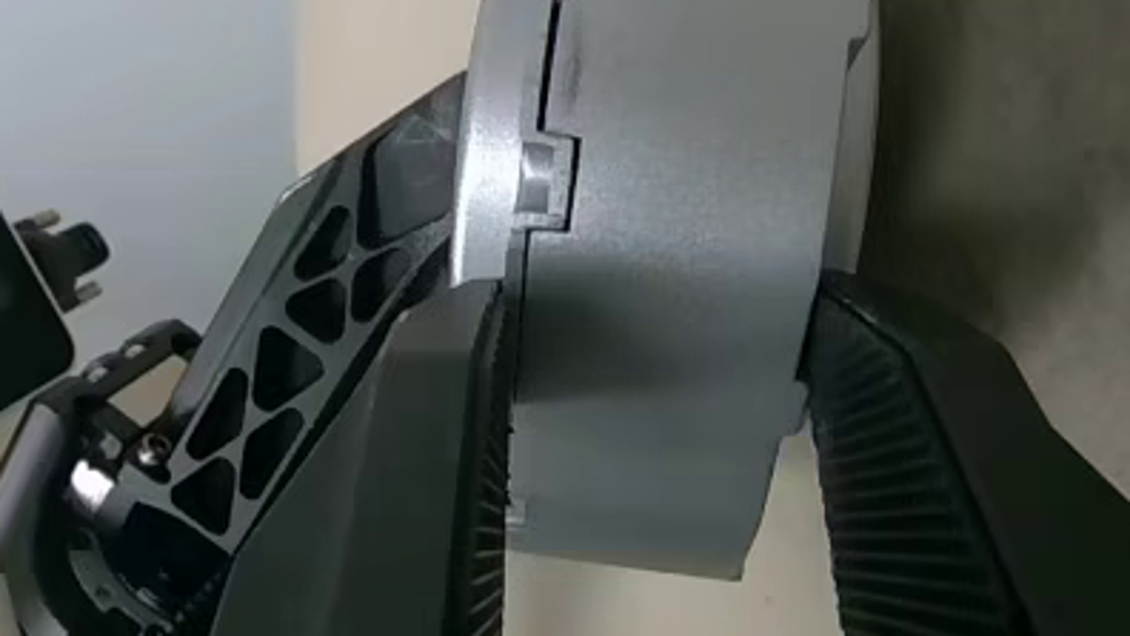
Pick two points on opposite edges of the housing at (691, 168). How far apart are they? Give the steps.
Actual span: about 3.4 cm
Opposite edges: (459, 139), (867, 190)
Span in the image = sqrt((867 - 459)^2 + (190 - 139)^2) = 411 px
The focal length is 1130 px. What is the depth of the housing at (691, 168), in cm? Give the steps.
Distance = focal length * actual span / span in the image = 1130 * 3.4 / 411 = 9.3 cm
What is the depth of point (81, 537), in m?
0.163
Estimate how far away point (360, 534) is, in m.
0.065
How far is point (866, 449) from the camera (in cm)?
8.0
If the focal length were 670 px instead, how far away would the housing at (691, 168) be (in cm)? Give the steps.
Distance = focal length * actual span / span in the image = 670 * 3.4 / 411 = 5.5 cm
